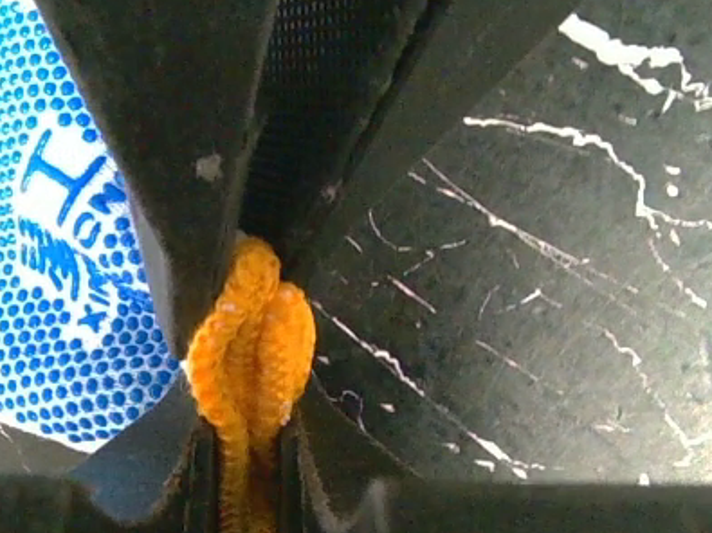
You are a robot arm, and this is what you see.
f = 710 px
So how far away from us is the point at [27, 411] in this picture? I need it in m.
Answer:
Roughly 0.166 m
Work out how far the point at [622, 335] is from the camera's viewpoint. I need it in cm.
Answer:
Roughly 14.3 cm
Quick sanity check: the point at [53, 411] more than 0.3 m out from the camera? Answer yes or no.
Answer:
No
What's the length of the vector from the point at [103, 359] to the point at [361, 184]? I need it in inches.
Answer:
Roughly 4.0 in
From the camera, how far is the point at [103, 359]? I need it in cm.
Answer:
Roughly 16.1 cm
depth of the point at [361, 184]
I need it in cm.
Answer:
Roughly 8.7 cm
